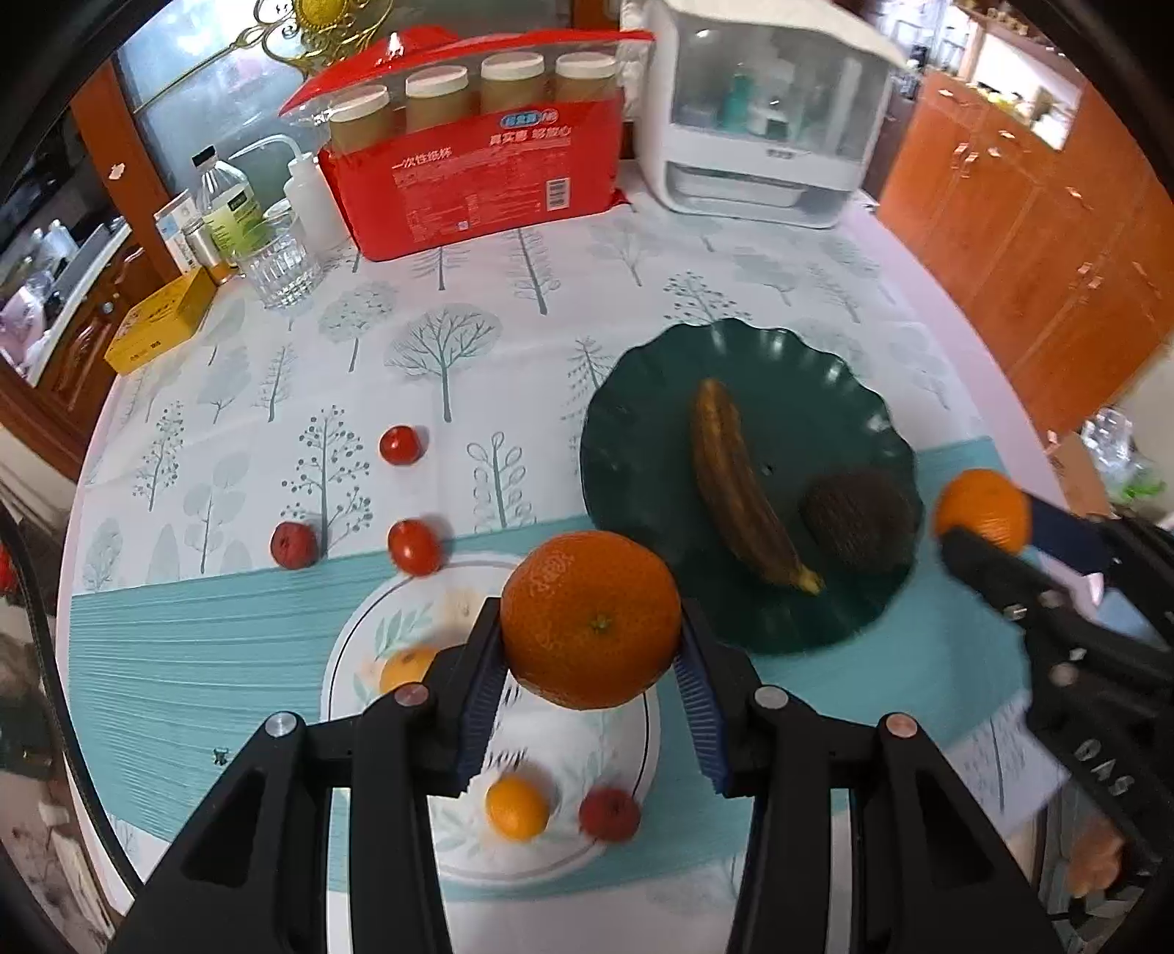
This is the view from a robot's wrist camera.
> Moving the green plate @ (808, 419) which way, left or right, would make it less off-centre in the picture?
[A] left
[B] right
A
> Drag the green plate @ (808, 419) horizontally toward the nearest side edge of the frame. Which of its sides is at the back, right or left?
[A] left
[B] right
A
